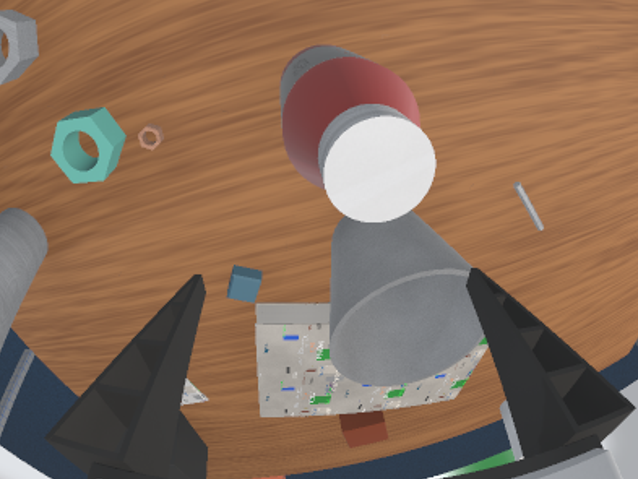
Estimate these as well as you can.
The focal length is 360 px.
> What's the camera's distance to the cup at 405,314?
It's 23.3 cm away.
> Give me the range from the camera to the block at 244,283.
Somewhere near 23.9 cm.
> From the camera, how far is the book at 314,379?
The camera is 29.9 cm from the book at 314,379.
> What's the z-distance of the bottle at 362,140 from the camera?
Around 8.4 cm.
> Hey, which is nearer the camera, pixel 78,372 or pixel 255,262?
Looks like pixel 255,262.
